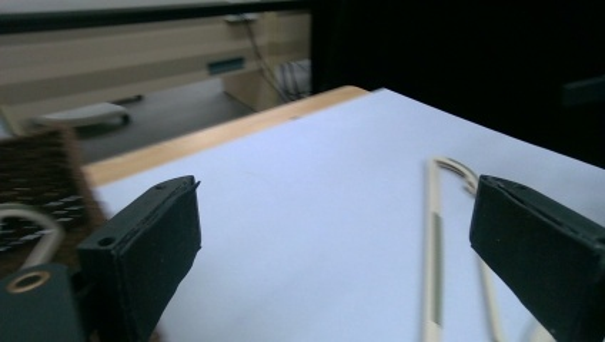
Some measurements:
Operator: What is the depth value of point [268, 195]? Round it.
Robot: Depth: 41 centimetres.
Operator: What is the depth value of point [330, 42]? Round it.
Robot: Depth: 144 centimetres.
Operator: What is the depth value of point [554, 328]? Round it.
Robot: Depth: 7 centimetres.
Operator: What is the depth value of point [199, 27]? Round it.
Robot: Depth: 140 centimetres.
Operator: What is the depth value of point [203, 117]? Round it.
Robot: Depth: 188 centimetres.
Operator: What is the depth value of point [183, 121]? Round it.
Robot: Depth: 182 centimetres.
